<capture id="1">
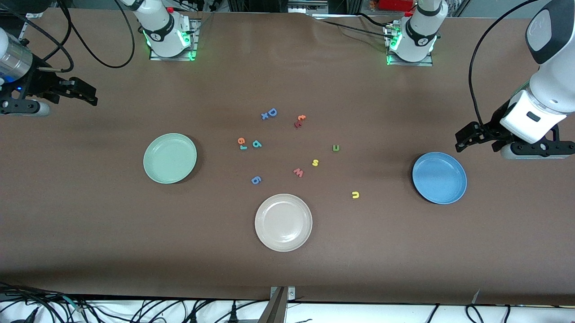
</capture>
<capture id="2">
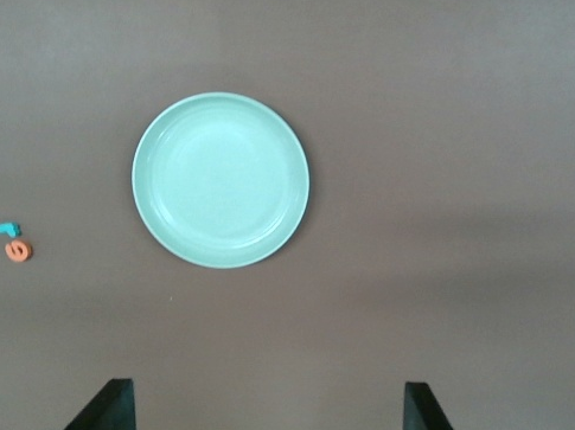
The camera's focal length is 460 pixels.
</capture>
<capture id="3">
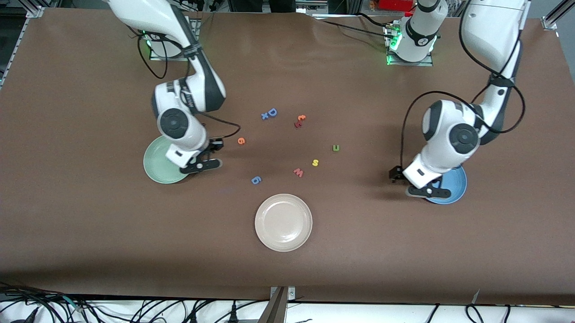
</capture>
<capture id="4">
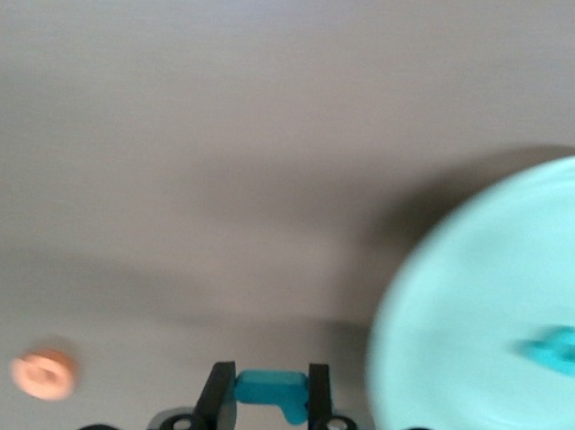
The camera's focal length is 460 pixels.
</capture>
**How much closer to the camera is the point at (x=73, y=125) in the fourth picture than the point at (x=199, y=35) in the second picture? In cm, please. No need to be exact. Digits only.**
30

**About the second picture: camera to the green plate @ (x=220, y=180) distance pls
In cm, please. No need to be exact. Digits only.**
54

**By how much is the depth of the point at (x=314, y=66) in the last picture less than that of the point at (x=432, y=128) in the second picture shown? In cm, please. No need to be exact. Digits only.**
33

